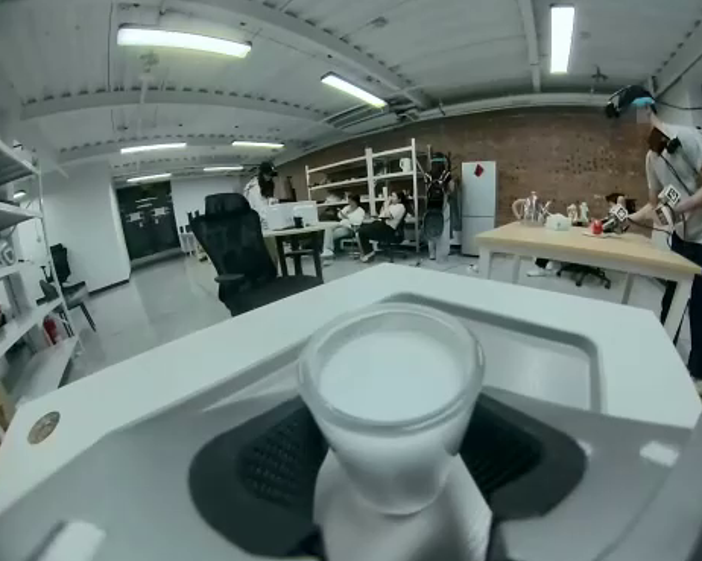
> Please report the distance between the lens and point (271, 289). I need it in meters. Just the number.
1.464
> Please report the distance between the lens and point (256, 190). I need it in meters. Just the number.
2.434
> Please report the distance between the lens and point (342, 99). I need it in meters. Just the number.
3.327
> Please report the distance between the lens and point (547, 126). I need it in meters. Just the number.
2.203
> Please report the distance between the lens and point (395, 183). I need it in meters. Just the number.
4.044
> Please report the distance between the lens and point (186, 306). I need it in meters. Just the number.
2.738
